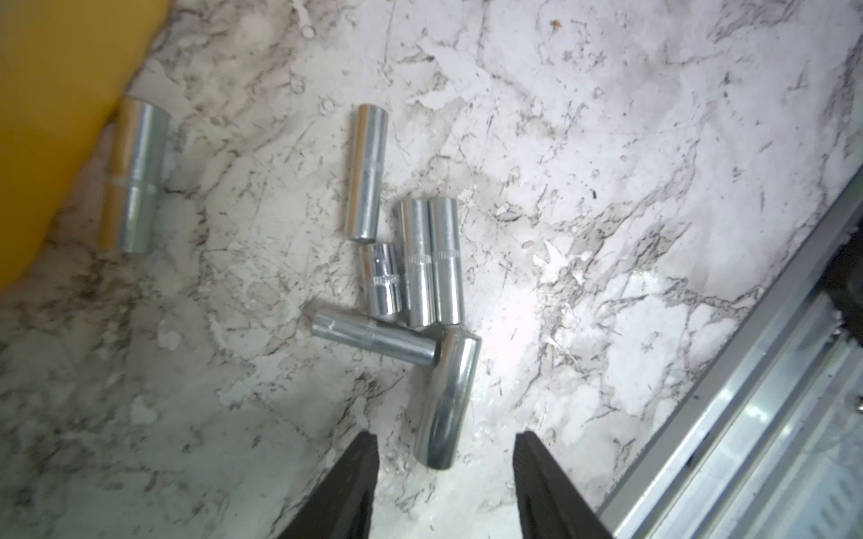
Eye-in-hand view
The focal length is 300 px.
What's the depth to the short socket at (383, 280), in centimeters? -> Around 10.9 centimeters
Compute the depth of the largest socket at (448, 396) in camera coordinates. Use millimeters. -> Around 111 millimeters
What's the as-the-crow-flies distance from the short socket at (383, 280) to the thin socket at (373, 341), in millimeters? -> Around 21 millimeters
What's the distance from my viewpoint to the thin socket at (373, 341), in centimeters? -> Around 11.0 centimeters
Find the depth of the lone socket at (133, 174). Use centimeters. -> Around 9.3 centimeters
